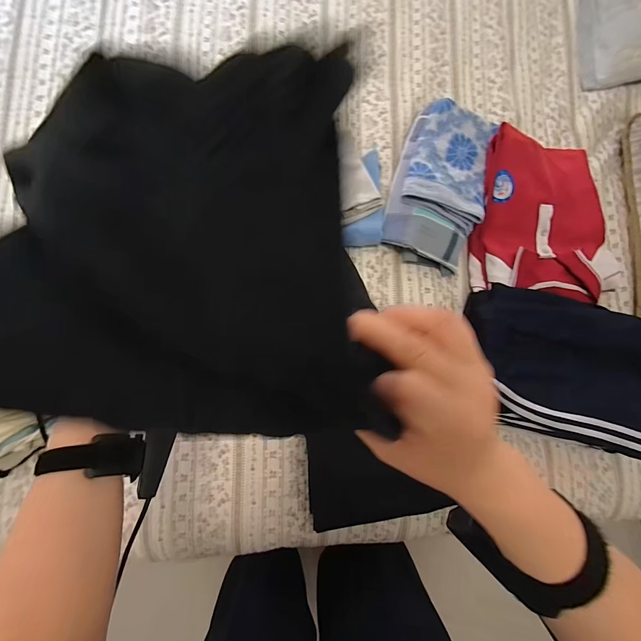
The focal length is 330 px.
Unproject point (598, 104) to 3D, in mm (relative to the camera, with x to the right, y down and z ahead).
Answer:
(654, -509, 766)

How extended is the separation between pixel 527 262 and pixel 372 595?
65.5cm

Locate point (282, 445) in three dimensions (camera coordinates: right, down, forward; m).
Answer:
(-0.067, 0.217, 0.568)

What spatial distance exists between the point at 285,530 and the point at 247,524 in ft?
0.218

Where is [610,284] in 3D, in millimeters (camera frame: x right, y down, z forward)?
(582, -72, 654)

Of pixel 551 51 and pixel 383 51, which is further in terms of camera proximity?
pixel 551 51

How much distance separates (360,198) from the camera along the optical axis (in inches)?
23.60

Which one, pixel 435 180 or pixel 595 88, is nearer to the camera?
pixel 435 180

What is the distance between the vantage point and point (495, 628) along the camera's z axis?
20.91 inches

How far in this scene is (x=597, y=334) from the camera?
23.17 inches

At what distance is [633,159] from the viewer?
73.2 centimetres

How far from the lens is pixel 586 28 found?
30.91 inches

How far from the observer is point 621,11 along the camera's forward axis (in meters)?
0.751

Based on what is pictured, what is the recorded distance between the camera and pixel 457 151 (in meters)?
0.638

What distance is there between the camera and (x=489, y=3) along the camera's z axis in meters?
0.767

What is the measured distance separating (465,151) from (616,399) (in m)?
0.529

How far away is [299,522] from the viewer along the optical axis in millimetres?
563

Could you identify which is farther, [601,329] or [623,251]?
[623,251]

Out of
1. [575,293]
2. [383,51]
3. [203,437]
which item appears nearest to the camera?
[203,437]

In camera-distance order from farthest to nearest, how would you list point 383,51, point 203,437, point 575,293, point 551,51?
point 551,51, point 383,51, point 575,293, point 203,437

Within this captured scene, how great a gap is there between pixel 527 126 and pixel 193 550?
109.1 cm

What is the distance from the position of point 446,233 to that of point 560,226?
0.834 ft

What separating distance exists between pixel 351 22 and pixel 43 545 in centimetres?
98.5
